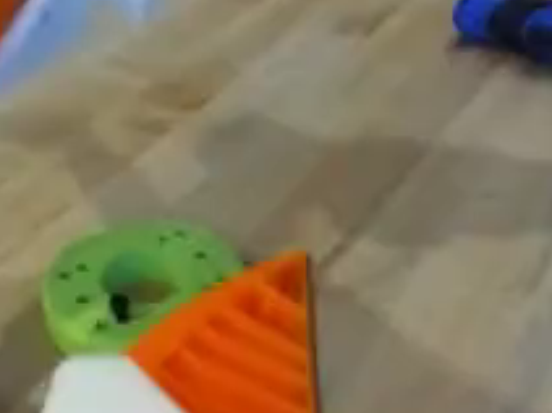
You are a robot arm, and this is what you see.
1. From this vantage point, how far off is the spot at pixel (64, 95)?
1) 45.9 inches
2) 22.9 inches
2) 22.9 inches
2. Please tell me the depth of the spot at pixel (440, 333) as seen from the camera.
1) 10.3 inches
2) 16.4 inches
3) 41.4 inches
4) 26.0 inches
2) 16.4 inches
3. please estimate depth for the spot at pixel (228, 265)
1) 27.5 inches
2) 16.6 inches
2) 16.6 inches
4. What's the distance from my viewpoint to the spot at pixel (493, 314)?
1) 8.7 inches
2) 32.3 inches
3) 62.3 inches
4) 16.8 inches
4) 16.8 inches
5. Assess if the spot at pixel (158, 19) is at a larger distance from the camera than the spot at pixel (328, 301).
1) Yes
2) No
1) Yes
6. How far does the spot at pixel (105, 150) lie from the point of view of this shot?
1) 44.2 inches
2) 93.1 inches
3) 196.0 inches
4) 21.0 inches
4) 21.0 inches
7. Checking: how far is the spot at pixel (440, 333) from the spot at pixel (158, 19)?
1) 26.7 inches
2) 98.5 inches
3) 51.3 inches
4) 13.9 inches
4) 13.9 inches
